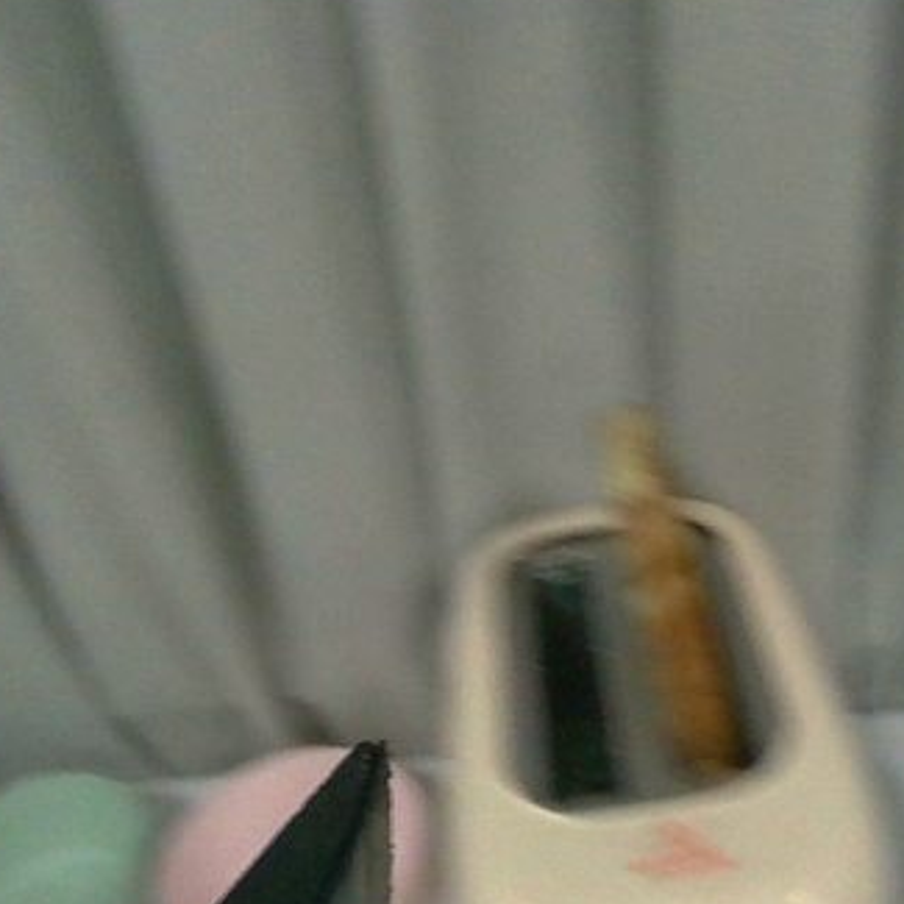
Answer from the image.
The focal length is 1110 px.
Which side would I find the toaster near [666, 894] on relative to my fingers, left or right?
right
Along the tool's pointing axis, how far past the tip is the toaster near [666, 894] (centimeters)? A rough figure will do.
13 centimeters
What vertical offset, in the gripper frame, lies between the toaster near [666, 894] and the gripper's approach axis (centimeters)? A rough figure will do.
down: 17 centimeters
